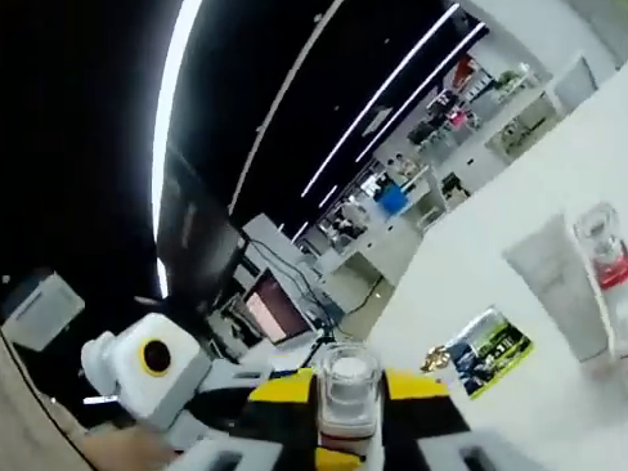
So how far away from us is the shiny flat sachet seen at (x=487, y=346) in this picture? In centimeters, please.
approx. 32.8 centimeters
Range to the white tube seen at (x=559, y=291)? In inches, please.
approx. 5.6 inches
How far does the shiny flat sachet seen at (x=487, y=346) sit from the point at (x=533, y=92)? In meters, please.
approx. 2.686 meters
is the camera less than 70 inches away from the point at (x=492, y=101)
no
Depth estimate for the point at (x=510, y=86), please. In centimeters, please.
approx. 320.4 centimeters
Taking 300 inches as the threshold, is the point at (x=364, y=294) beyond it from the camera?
no
